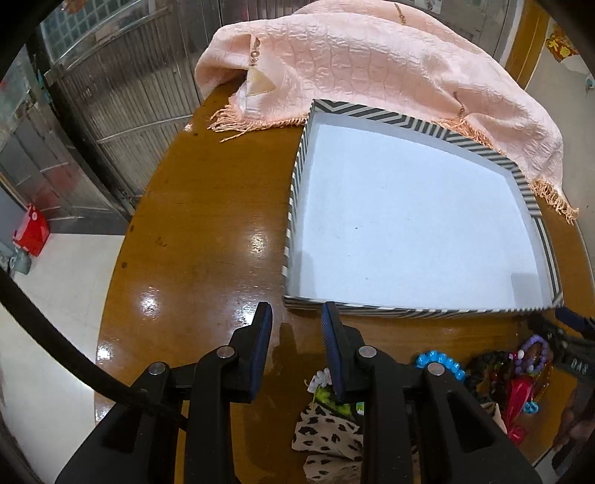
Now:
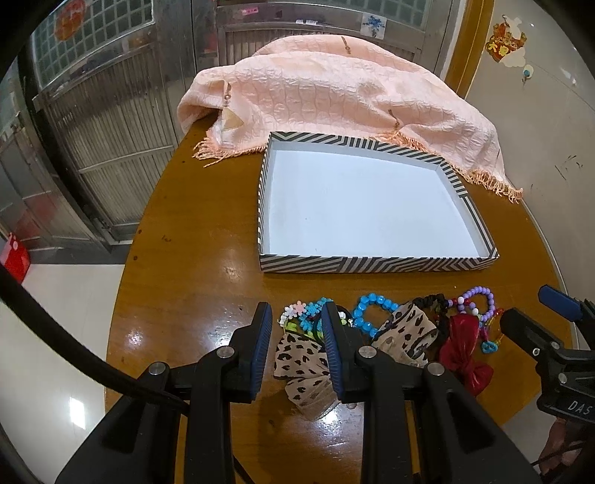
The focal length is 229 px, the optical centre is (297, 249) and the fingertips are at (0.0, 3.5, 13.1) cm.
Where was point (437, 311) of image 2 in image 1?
[496, 369]
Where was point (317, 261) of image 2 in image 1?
[374, 311]
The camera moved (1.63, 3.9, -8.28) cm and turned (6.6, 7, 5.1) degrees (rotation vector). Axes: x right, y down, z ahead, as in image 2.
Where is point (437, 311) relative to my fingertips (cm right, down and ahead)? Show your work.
In image 1: (496, 369)
Lens distortion: too large to triangulate
Depth: about 21.7 cm
Right of the camera: about 15.8 cm
Down from the camera: about 6.9 cm
Offset = (right, down, depth) - fingertips = (15.8, 6.9, 21.7) - (0.0, 3.5, 13.1) = (15.8, 3.4, 8.6) cm
Between the fingers? no
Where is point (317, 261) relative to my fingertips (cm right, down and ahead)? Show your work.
In image 1: (374, 311)
Lens distortion: small
With the camera's turn undone = (374, 311) rotated by (-6.6, -7, -5.1) degrees = (352, 332)
Shift in y = 332 - 261 = 71 px
Pixels from centre = 332 - 249 = 83 px
Depth = (focal length * move down - pixels from centre * move ahead) / shift = (229 * 3.9 - 83 * (-8.28)) / 71 = (893.1 - (-687.24)) / 71 = 1580.34 / 71 = 22.3 cm
Right of the camera = (x - centre x) * depth / focal length = (317 - 297) * 22.3 / 229 = 1.9 cm
Down from the camera = (y - centre y) * depth / focal length = (261 - 249) * 22.3 / 229 = 1.2 cm
Offset = (right, down, depth) - fingertips = (1.9, 1.2, 22.3) - (0.0, 3.5, 13.1) = (1.9, -2.3, 9.2) cm
Between the fingers? no
